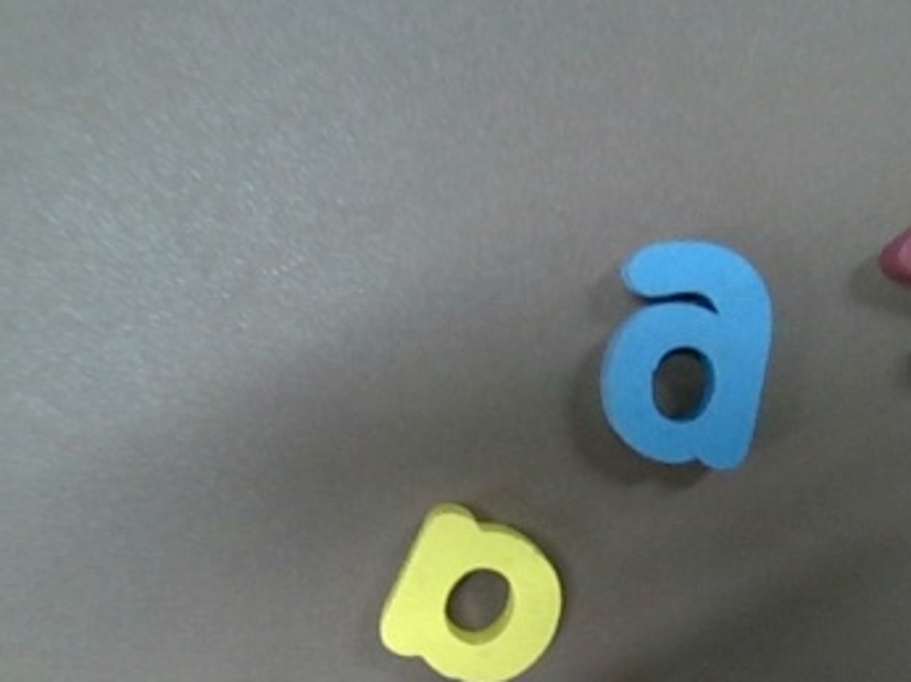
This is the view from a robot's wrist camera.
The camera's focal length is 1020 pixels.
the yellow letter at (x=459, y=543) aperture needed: 2.6 cm
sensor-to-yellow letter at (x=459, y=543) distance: 15.9 cm
